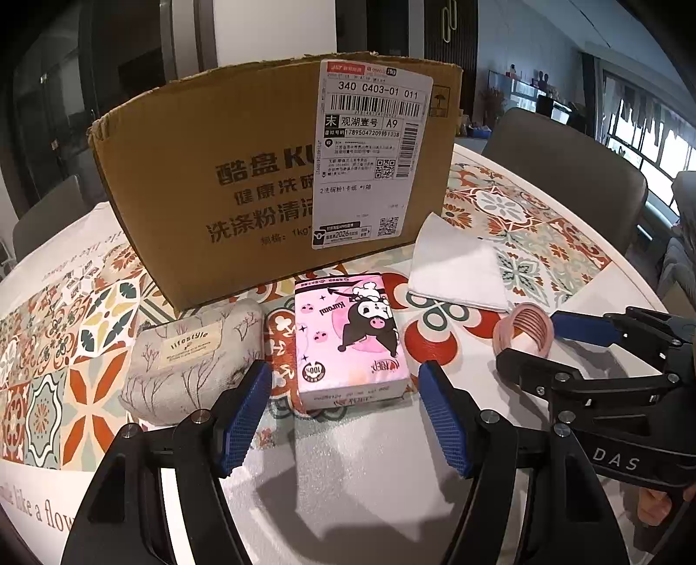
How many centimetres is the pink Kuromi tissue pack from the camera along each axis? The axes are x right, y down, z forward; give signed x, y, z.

(0.3, 2.8, 11.7)

